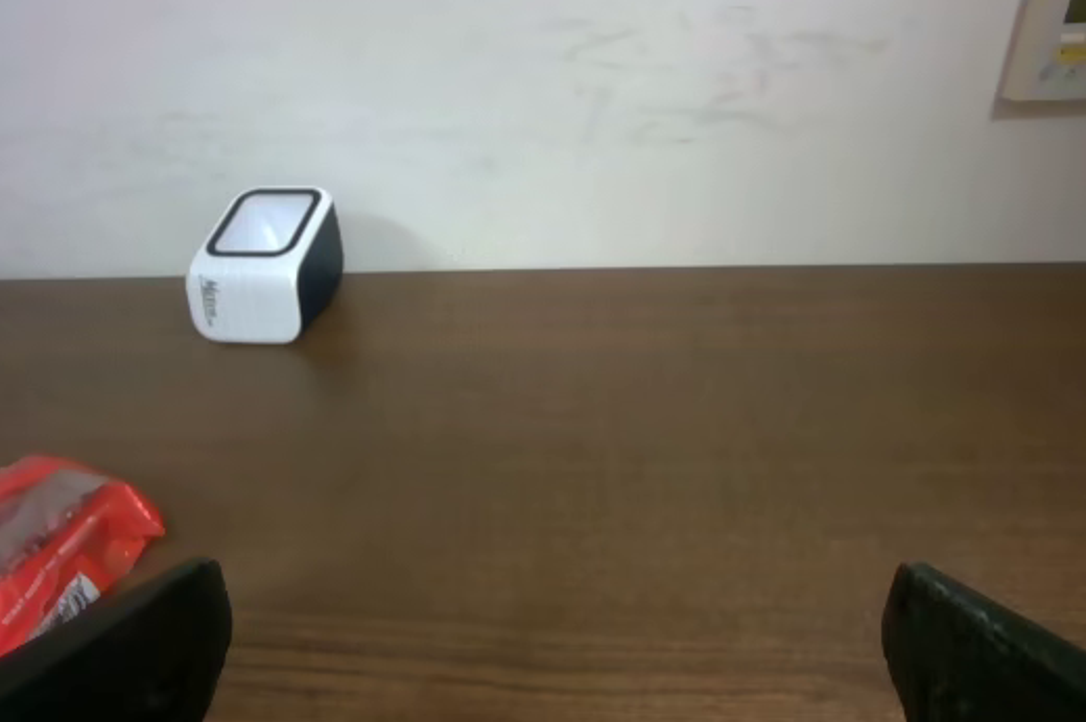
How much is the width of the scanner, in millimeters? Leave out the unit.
123
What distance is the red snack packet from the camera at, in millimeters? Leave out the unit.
287
